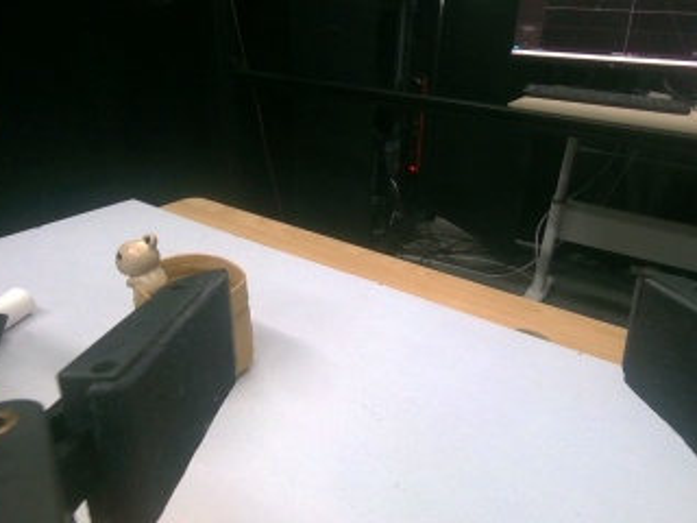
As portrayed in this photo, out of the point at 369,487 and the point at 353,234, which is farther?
the point at 353,234

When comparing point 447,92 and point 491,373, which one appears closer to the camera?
point 491,373

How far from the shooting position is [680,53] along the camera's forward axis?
50.12 inches

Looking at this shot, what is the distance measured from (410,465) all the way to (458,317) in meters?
0.176

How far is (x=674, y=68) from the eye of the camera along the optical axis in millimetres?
1287

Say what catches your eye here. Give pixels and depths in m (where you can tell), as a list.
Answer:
- wooden cup (242, 327)
- white tube (9, 303): 0.398 m

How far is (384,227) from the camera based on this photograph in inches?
82.88

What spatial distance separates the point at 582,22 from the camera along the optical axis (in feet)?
4.523

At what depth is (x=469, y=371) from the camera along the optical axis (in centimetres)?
36.8

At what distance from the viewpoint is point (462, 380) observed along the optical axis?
0.359m

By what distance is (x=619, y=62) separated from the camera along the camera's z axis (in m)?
1.347

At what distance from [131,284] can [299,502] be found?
175mm

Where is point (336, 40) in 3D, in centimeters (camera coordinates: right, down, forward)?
(-3.6, -69.9, 149.8)

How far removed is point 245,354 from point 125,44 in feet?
3.968

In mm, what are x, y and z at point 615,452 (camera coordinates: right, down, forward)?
(175, 125, 298)

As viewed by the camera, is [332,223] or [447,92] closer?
[332,223]

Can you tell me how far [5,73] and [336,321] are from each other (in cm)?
107.9

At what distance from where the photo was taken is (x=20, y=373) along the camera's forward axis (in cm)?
35.6
